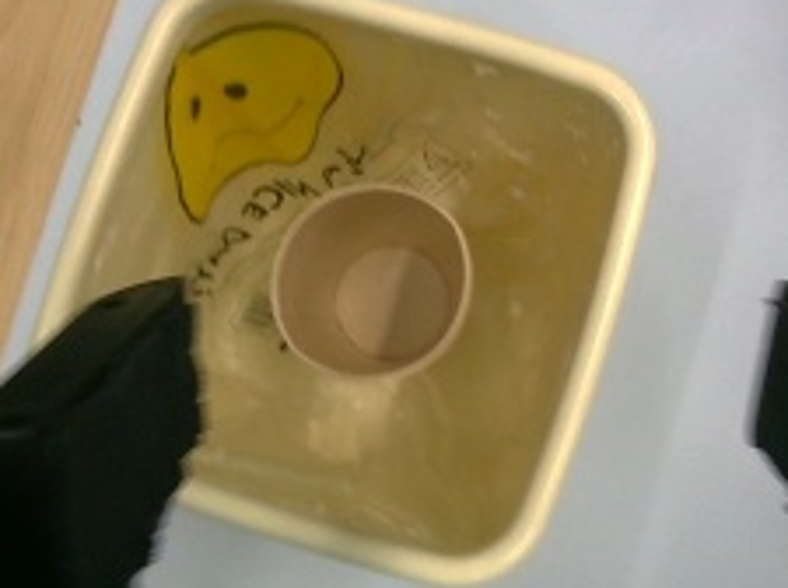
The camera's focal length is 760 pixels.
At the same range, which of the cream square plastic bin @ (306, 89) or the yellow smiley-face sticker @ (253, 82) would return fewer points to a depth camera?
Answer:
The yellow smiley-face sticker.
If the image were mistakenly rotated a full 360 degrees, which side of centre would the yellow smiley-face sticker @ (253, 82) land on, left or right?
Answer:
Left.
If every pixel's x were replaced by width minus x, which side would the yellow smiley-face sticker @ (253, 82) land on, left or right?
Answer:
Right.
Which should you avoid if you want the larger object, the yellow smiley-face sticker @ (253, 82) or the cream square plastic bin @ (306, 89)?
Answer:
The yellow smiley-face sticker.
